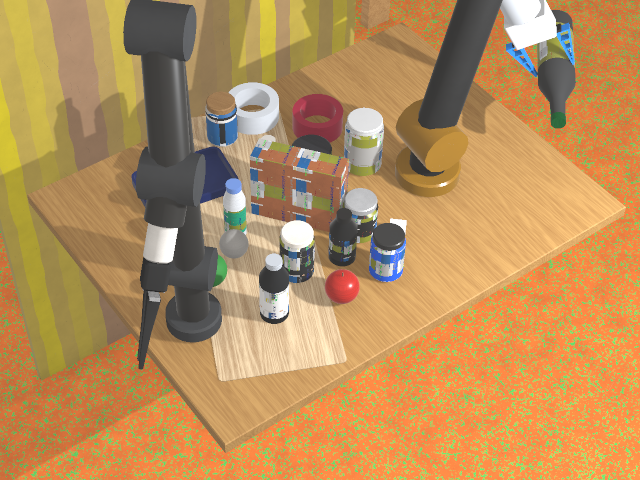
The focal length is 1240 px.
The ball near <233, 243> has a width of 5 cm.
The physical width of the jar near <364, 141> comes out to 7 cm.
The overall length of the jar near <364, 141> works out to 14 cm.
